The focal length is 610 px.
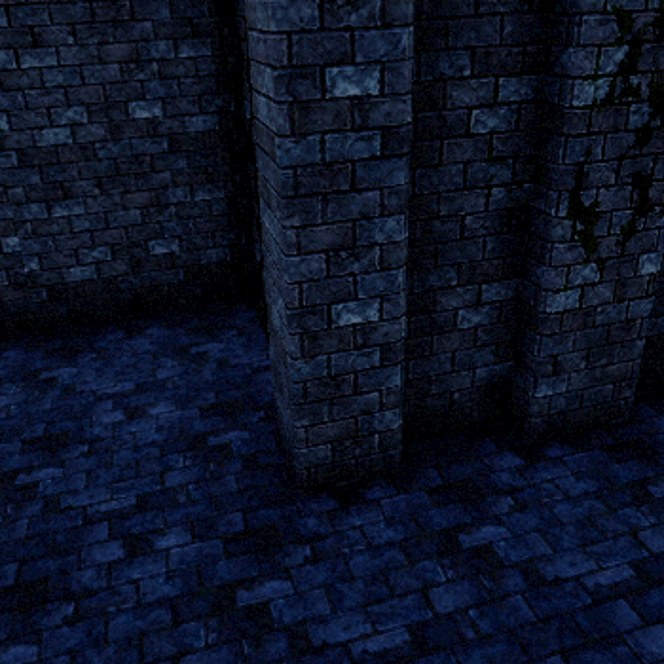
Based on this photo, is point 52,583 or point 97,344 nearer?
point 52,583

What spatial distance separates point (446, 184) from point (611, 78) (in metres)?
1.20

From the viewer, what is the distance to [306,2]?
302 cm

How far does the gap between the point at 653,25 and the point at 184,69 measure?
4.26m

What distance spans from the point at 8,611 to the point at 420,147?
3890 millimetres

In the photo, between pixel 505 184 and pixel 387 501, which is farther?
pixel 387 501

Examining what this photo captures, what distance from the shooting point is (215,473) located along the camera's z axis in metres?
4.86

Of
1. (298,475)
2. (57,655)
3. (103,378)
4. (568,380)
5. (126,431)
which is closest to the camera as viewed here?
(57,655)

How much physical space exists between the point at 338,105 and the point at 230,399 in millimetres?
3160

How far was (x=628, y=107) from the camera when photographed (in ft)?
12.9

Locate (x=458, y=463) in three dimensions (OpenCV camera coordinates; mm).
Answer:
(956, 979, 4954)

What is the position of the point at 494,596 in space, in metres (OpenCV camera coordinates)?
(0.96, 1.55, 3.98)

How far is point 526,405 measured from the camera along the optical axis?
16.6 feet

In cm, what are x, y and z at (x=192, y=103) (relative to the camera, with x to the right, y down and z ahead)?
(-149, -245, 612)

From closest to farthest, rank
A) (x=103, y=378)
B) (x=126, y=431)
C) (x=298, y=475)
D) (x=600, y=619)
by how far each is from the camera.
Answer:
(x=600, y=619) → (x=298, y=475) → (x=126, y=431) → (x=103, y=378)

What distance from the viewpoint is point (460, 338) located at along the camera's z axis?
4.82m

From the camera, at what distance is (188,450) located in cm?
508

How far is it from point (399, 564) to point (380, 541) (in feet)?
0.67

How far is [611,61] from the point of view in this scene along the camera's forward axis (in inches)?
147

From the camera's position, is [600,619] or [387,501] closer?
[600,619]

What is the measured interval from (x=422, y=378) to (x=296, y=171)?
212 cm

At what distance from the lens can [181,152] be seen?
633 centimetres

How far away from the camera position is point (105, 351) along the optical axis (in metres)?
6.40
